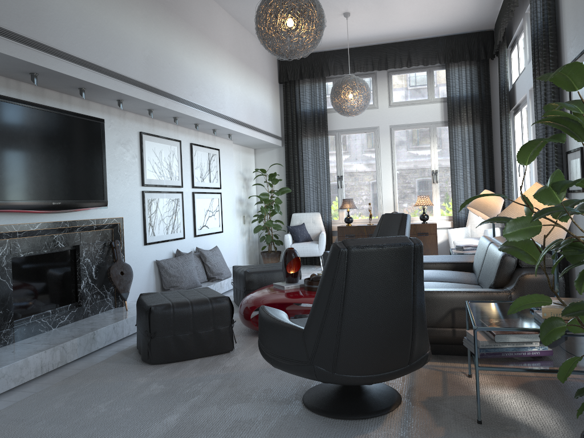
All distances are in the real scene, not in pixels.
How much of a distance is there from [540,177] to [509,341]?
2.74 metres

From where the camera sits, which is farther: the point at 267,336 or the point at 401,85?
the point at 401,85

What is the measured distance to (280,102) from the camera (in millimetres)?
8073

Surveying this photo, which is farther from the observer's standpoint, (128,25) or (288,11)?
(128,25)

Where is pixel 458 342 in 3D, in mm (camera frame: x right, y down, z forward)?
(967, 834, 2931)

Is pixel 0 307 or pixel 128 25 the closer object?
pixel 0 307

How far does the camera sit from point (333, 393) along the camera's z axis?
7.89 ft

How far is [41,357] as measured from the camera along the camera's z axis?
302 cm

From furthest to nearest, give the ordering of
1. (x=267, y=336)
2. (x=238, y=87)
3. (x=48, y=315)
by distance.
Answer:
(x=238, y=87) → (x=48, y=315) → (x=267, y=336)

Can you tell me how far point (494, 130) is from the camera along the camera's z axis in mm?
7247

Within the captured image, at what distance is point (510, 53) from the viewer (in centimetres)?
684

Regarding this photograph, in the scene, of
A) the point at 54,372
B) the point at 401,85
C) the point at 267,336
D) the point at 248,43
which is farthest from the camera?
the point at 401,85

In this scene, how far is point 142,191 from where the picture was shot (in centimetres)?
482

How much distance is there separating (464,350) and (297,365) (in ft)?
4.41

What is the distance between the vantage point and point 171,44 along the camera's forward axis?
4728mm

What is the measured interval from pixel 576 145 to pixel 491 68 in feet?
12.7

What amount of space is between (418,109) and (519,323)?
573 centimetres

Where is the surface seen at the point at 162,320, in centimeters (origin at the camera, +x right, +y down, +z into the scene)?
(-81, 76, 316)

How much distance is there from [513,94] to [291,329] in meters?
5.47

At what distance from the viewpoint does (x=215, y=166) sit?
21.2 ft

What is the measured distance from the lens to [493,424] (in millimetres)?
2125

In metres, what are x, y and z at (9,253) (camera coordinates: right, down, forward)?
(-1.82, 0.35, 3.26)

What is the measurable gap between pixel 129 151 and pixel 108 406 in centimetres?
266
